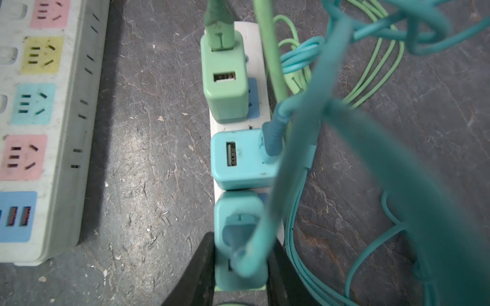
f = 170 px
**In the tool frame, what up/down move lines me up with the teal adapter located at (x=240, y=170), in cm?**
up 4 centimetres

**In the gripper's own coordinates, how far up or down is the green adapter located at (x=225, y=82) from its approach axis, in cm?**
up 7 centimetres

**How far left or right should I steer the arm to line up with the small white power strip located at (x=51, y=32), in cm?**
left 17 centimetres

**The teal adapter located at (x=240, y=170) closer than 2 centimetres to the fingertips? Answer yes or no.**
no

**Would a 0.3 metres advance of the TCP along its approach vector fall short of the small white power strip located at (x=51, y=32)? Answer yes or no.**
no

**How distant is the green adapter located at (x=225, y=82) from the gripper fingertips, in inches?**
3 inches

